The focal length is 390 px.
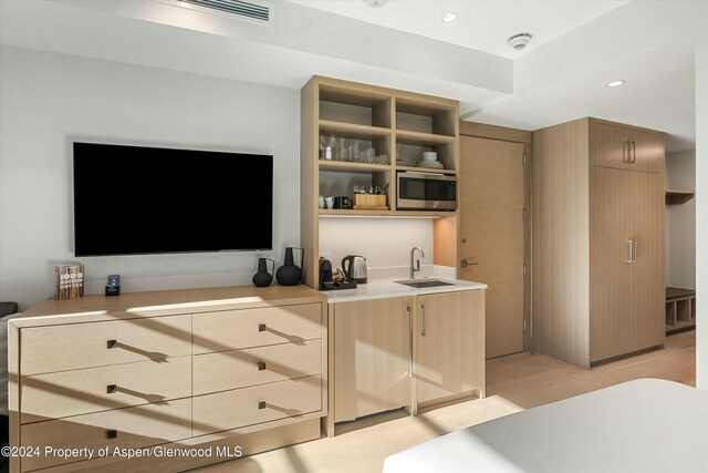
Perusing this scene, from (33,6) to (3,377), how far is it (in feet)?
5.77

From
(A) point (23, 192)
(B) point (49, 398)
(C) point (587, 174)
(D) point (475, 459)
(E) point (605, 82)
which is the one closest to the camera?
(D) point (475, 459)

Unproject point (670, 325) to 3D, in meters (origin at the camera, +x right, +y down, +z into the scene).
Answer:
(3.89, 1.09, 4.74)

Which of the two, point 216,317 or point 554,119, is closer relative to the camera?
point 216,317

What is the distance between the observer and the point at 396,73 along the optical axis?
2590 millimetres

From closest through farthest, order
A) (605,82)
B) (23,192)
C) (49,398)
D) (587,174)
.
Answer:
(49,398), (23,192), (605,82), (587,174)

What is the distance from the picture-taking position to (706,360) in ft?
6.49

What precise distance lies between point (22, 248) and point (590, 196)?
4.22 meters

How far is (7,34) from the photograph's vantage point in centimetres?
206

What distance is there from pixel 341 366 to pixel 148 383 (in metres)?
1.07

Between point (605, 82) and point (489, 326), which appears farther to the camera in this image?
point (489, 326)

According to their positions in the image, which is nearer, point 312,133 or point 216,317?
point 216,317

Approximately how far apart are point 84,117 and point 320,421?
2.37 m

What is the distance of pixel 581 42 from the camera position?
2.49 m

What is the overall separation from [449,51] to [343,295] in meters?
1.87

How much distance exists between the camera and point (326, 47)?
2332mm

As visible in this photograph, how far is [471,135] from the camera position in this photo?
3.61m

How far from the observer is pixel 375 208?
2865mm

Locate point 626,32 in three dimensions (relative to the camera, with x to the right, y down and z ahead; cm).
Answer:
(159, -118, 224)

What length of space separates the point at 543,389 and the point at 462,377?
0.77 metres

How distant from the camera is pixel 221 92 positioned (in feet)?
8.74

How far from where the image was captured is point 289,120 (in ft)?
9.40

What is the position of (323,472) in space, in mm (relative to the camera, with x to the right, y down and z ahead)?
(-163, 1264, 2070)
